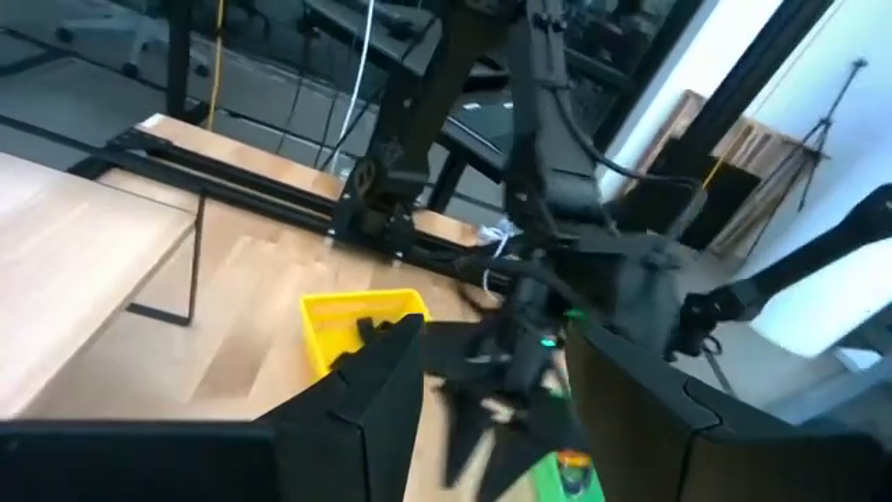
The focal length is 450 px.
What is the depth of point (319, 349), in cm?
46.8
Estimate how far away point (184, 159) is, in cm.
66.3
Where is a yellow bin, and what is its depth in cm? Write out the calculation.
Location: (332, 320)
Edge pixels: (303, 340), (401, 288)
Size in the image = sqrt((401 - 303)^2 + (340 - 288)^2) = 111 px
True size ≈ 13.4 cm
Depth = focal length * true size / size in the image = 450 * 13.4 / 111 = 54.3 cm
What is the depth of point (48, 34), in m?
2.11
